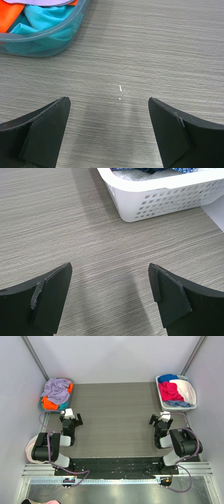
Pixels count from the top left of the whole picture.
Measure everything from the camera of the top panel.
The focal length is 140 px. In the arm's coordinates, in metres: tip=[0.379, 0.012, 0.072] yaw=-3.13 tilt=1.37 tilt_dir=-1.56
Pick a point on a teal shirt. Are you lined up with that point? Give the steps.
Teal shirt: pixel (39, 17)
Where the gripper would land if lowered straight down: (109, 115)
Offset right in the image ≈ -0.099 m
Offset up in the image ≈ 0.118 m
Image right, in the arm's axes = (cos(yaw), sin(yaw)) = (cos(-3.13), sin(-3.13)) = (-1.000, -0.012)
Image up, in the arm's axes = (-sin(yaw), cos(yaw)) = (0.012, -1.000)
Move = offset right × image right + offset up × image up = -0.099 × (-1.000, -0.012) + 0.118 × (0.012, -1.000) = (0.100, -0.117) m
New position = tip + move = (0.379, 0.012) + (0.100, -0.117) = (0.479, -0.105) m
Distance to move = √(0.100² + (-0.117)²) = 0.154 m
Lined up (within 0.02 m)? 0.154 ≥ 0.02, so no
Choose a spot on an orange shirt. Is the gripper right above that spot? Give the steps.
Orange shirt: pixel (10, 15)
Where the gripper would land if lowered straight down: (109, 115)
Offset right in the image ≈ -0.128 m
Offset up in the image ≈ 0.106 m
Image right, in the arm's axes = (cos(yaw), sin(yaw)) = (cos(-3.13), sin(-3.13)) = (-1.000, -0.012)
Image up, in the arm's axes = (-sin(yaw), cos(yaw)) = (0.012, -1.000)
Move = offset right × image right + offset up × image up = -0.128 × (-1.000, -0.012) + 0.106 × (0.012, -1.000) = (0.129, -0.104) m
New position = tip + move = (0.379, 0.012) + (0.129, -0.104) = (0.508, -0.092) m
Distance to move = √(0.129² + (-0.104)²) = 0.166 m
Lined up (within 0.02 m)? 0.166 ≥ 0.02, so no
